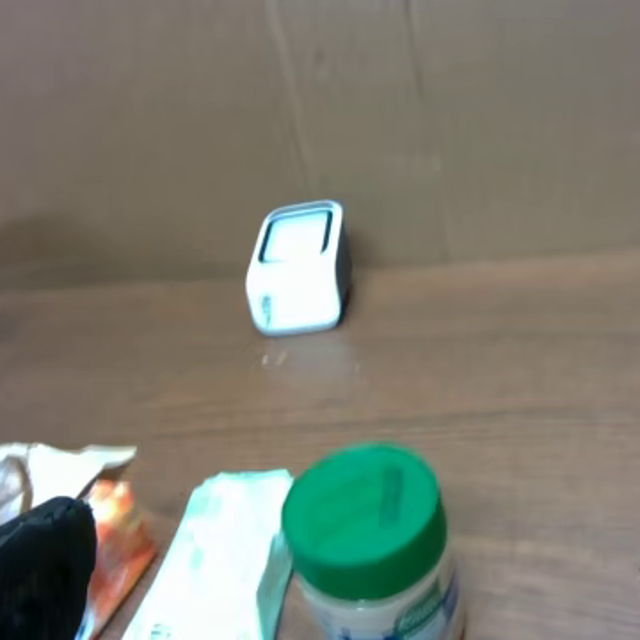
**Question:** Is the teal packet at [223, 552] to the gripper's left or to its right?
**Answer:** Left.

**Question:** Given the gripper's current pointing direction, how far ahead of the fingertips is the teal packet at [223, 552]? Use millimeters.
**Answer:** About 149 mm.

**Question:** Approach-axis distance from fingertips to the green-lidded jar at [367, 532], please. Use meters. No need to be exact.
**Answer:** About 0.09 m.

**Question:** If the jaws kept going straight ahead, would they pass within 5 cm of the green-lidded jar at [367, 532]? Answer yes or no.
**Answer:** No.

